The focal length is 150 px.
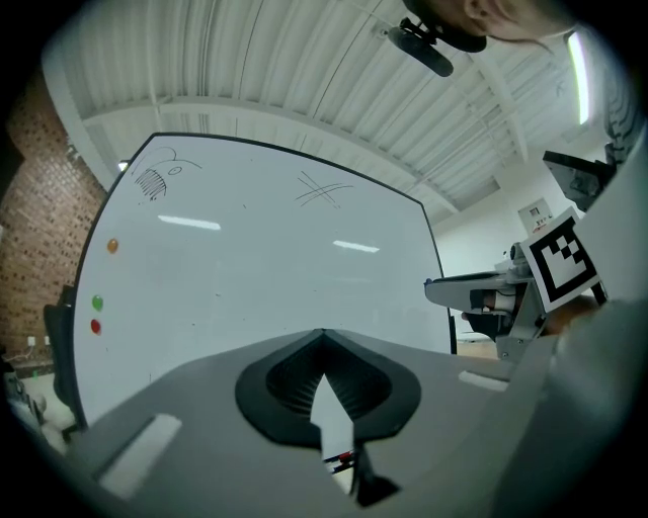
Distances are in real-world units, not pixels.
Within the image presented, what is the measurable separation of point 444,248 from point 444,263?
0.38 m

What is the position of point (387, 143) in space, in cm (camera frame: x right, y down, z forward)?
(83.6, -152.6, 167.2)

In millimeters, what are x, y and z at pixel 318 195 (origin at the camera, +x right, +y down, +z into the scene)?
(-18, -184, 435)

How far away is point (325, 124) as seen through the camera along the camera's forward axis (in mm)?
1422

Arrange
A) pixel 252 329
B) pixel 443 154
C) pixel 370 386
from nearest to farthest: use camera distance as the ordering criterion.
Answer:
1. pixel 370 386
2. pixel 252 329
3. pixel 443 154

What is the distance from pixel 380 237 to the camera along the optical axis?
48.4 cm

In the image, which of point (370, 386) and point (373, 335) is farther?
point (373, 335)

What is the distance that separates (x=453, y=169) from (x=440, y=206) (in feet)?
3.77

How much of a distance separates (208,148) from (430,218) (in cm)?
444.5

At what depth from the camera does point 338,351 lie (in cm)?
8.6

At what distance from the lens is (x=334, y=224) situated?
421 millimetres

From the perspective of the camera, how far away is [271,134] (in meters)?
1.47

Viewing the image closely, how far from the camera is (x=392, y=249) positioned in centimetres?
49.0

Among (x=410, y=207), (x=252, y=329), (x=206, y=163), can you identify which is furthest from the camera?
(x=410, y=207)

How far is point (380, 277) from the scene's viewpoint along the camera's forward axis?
0.42 metres

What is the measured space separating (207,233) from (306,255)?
225 mm

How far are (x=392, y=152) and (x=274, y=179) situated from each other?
2199mm

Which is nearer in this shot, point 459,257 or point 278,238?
point 278,238

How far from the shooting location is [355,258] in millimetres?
411

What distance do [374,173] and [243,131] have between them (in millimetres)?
1909

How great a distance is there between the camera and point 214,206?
298mm

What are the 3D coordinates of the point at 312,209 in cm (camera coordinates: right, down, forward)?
(-3.3, -13.0, 40.6)

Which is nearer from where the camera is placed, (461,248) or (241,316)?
(241,316)
